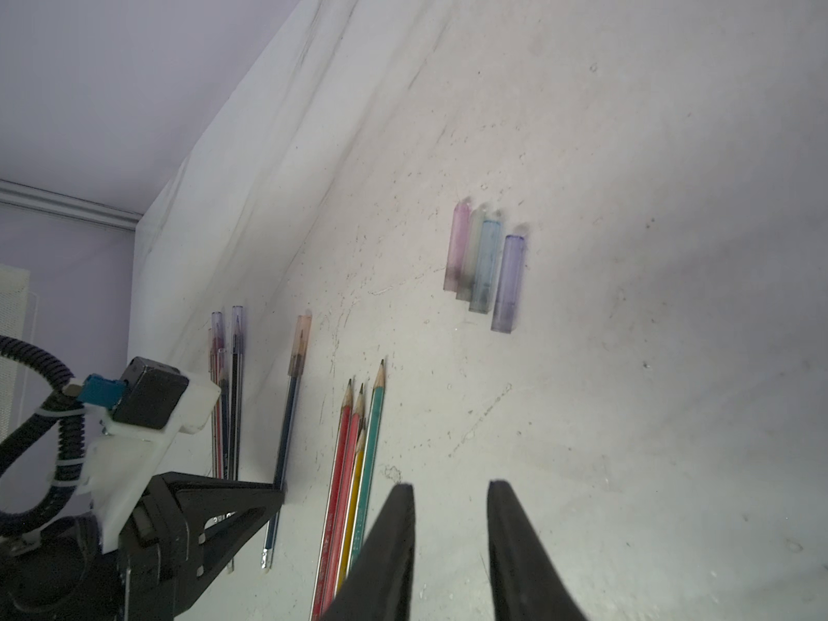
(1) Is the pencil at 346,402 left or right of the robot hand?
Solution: left
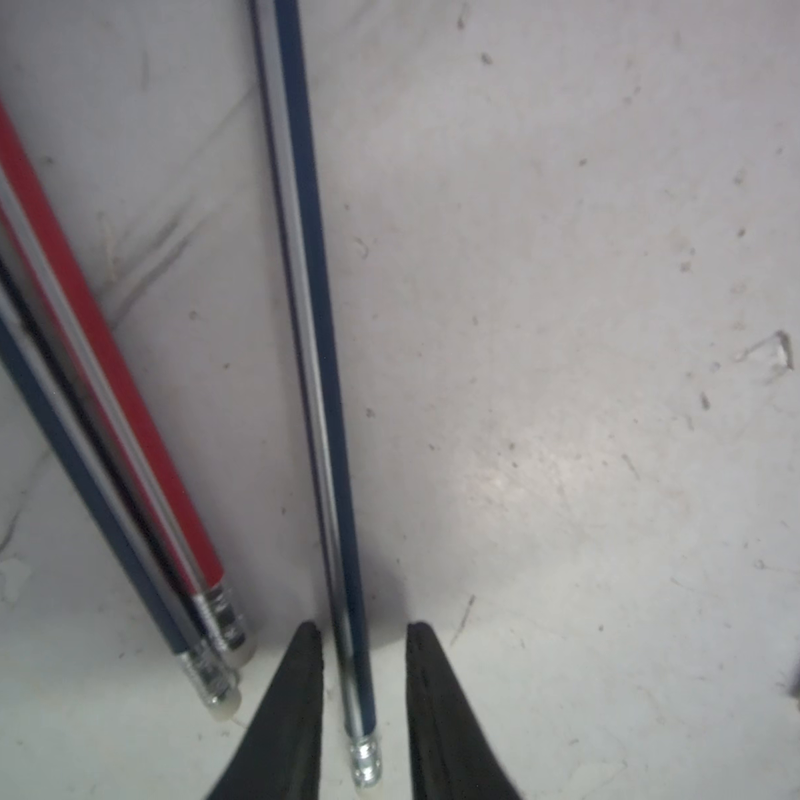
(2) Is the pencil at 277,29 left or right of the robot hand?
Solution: left
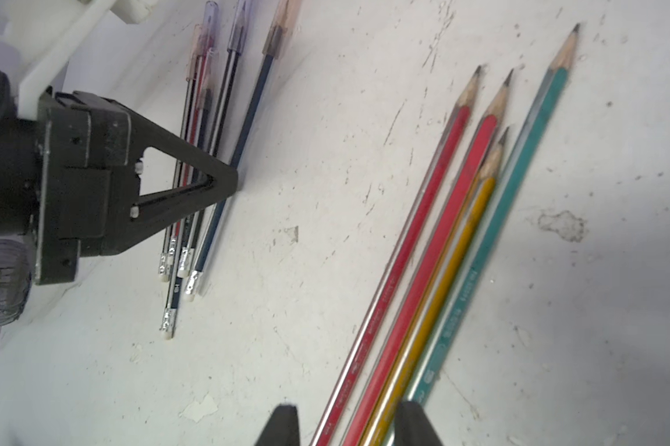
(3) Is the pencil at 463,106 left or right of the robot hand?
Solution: right
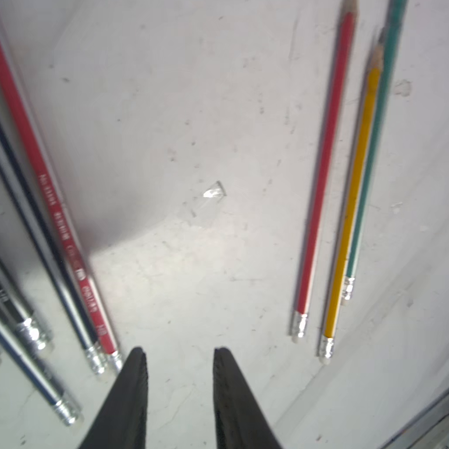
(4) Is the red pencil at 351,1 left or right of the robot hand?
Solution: right
